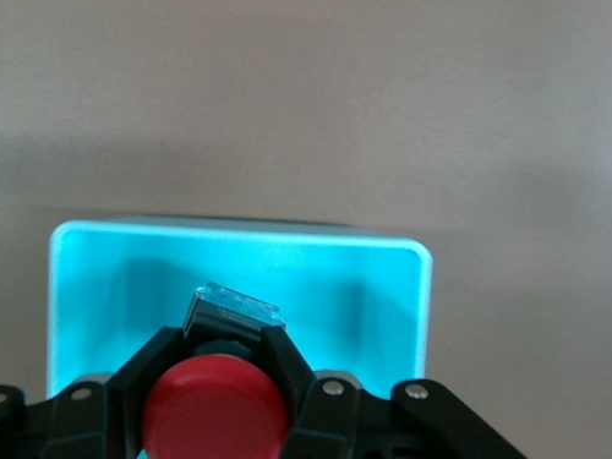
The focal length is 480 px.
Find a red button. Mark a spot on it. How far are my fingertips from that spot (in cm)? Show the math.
Where the fingertips would meet: at (222, 349), depth: about 16.4 cm
Red button: at (214, 406), depth: about 11.3 cm
Ahead = object depth - fingertip depth = 11.3 - 16.4 = -5.1 cm
Right of the fingertips: about 0.1 cm
Down from the fingertips: about -0.6 cm
Straight-line distance = sqrt(ahead^2 + right^2 + down^2) = sqrt((-5.1)^2 + 0.1^2 + (-0.6)^2) = 5.1 cm
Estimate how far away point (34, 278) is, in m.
0.254
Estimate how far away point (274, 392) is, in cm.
11.6
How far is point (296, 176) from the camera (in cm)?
24.7
